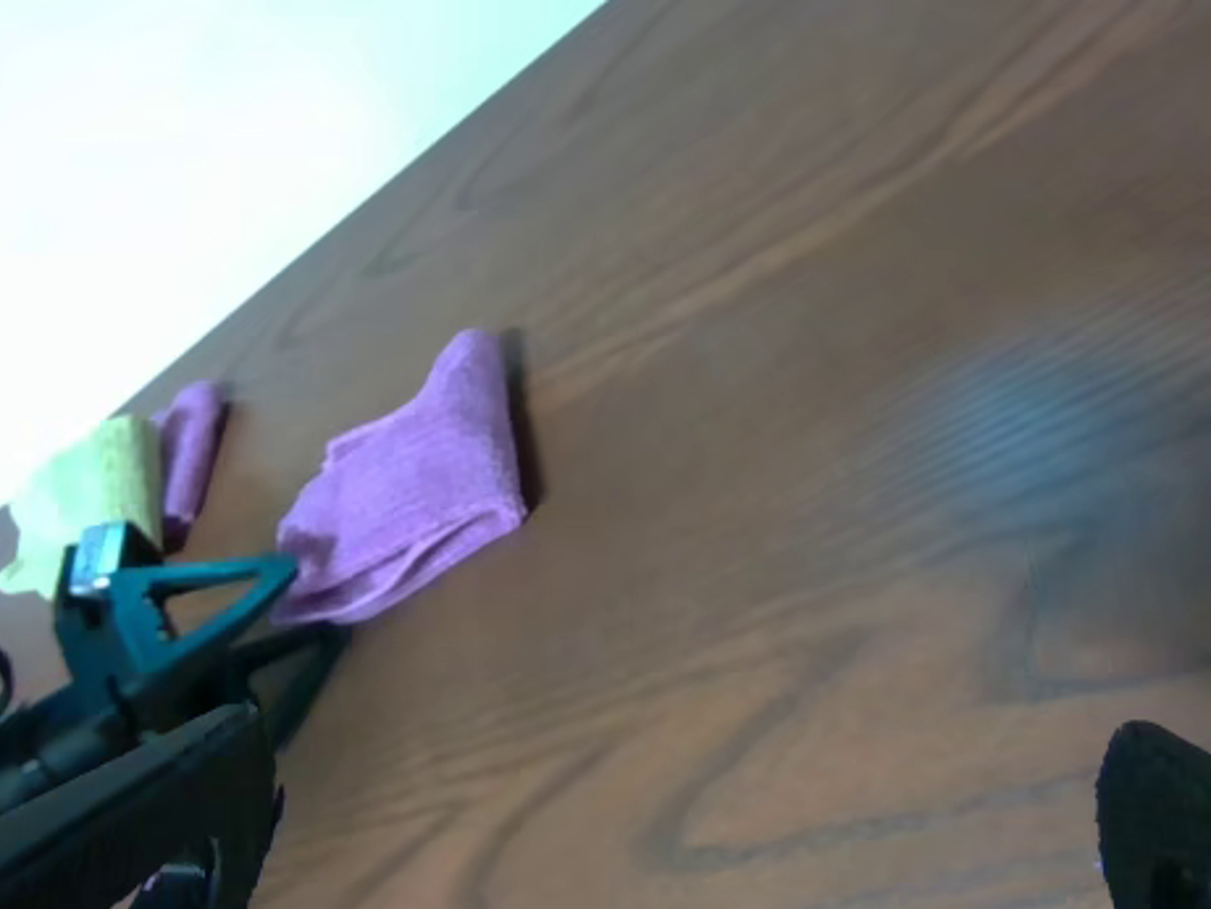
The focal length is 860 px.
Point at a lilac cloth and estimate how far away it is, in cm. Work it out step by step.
Pixel: (411, 500)
Endpoints: (273, 613), (505, 415)
Size in pixels = √((505 - 273)² + (613 - 415)²) = 305 px
Actual size ≈ 16.6 cm
Depth = focal length × actual size / size in pixels = 860 × 16.6 / 305 = 46.8 cm
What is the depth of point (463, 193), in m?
0.62
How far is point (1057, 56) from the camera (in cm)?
36.2
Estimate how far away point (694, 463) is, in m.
0.38
